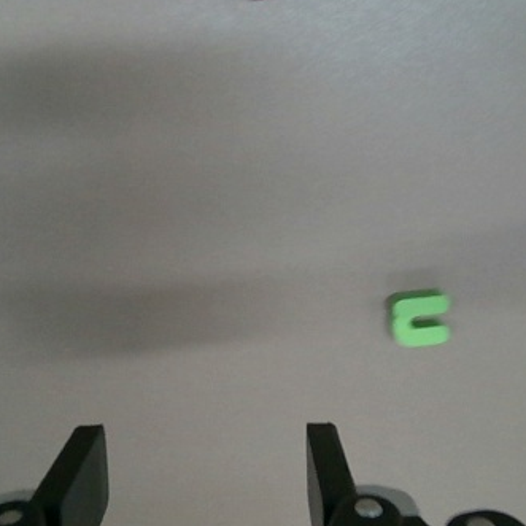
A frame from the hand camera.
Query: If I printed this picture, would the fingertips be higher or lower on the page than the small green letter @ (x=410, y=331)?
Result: Lower.
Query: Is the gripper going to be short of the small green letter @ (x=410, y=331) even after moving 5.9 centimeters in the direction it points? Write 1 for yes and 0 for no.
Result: 1
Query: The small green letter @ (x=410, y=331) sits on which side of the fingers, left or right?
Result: Right.
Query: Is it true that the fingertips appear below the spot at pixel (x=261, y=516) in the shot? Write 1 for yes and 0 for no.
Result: 0.
